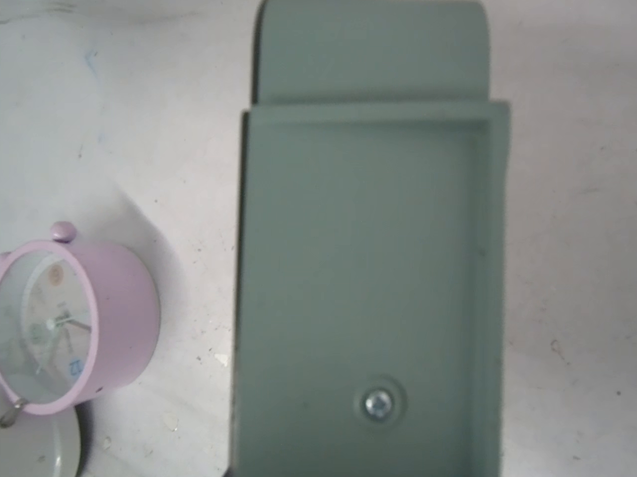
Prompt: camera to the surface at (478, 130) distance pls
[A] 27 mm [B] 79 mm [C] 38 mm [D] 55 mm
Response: D

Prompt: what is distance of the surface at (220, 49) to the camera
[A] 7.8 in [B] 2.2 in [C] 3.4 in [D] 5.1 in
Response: A

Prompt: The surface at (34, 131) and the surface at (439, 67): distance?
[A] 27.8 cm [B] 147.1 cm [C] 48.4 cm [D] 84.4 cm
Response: A

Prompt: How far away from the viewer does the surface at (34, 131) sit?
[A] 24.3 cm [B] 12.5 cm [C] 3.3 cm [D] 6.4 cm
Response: A

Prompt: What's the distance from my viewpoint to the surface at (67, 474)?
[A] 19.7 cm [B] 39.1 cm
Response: A

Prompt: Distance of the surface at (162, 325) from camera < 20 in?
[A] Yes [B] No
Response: A

